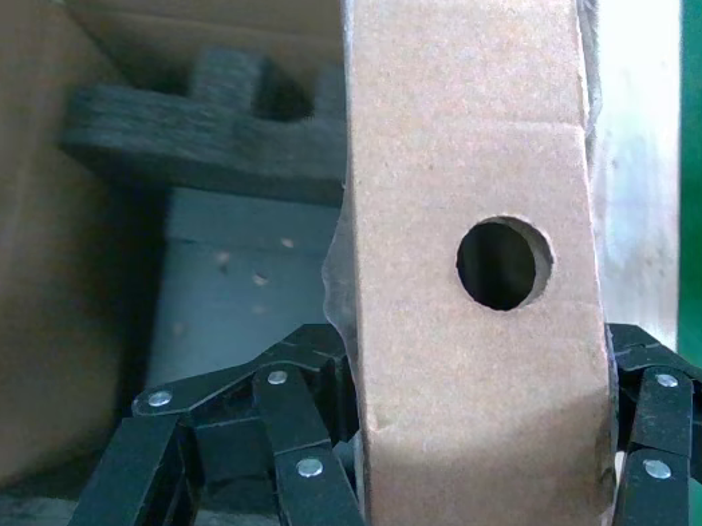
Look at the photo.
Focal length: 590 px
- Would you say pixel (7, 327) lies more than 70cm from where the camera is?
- nope
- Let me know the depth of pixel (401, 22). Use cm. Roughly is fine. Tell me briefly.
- It's 12cm away.
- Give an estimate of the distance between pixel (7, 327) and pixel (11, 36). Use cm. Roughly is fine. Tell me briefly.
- approx 17cm
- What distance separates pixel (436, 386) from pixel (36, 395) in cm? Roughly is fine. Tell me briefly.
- I get 36cm.
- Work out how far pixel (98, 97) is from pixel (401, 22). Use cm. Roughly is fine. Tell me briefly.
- I get 33cm.
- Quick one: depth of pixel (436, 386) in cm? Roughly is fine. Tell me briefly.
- It's roughly 11cm from the lens.
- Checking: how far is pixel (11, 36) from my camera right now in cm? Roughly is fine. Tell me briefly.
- 36cm or so.
